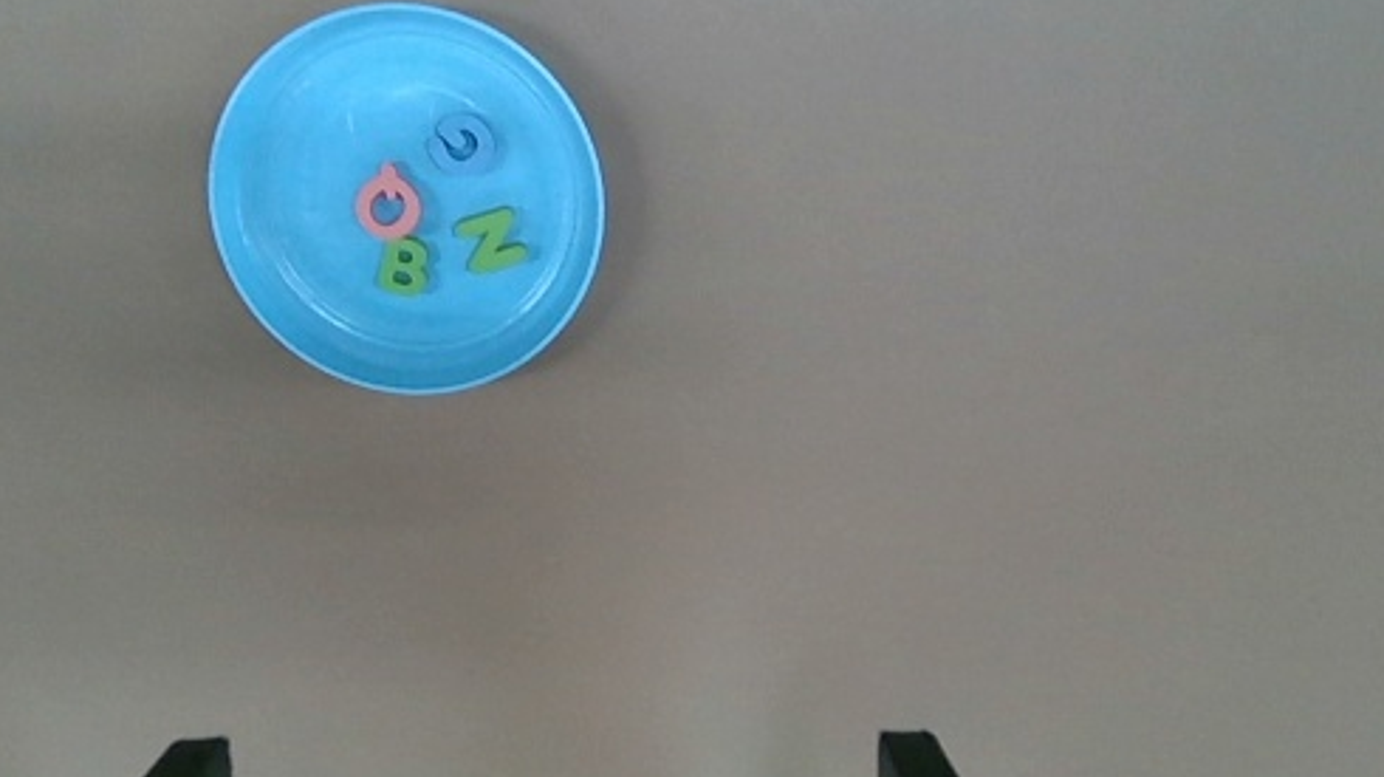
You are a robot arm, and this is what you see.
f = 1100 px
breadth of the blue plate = 196 millimeters
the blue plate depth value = 561 millimeters
